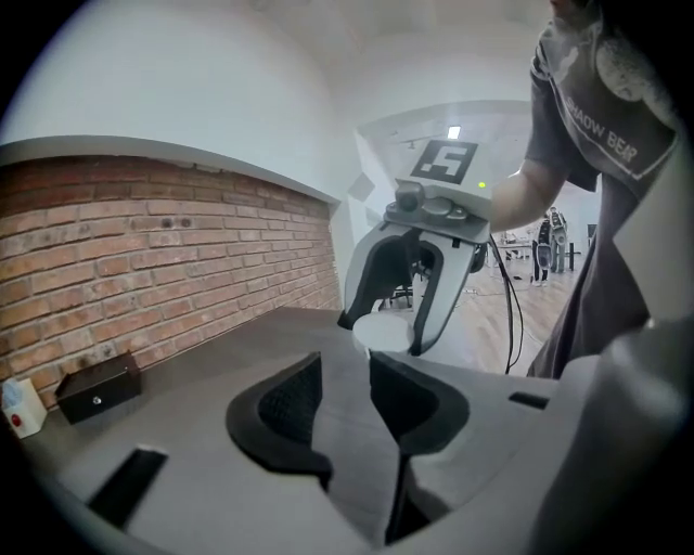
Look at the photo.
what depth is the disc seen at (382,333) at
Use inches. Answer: 5 inches
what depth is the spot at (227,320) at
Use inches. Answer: 23 inches
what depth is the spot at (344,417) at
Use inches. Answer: 8 inches
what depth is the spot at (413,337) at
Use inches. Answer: 4 inches
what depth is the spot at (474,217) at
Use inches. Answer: 5 inches
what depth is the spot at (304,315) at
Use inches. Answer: 27 inches
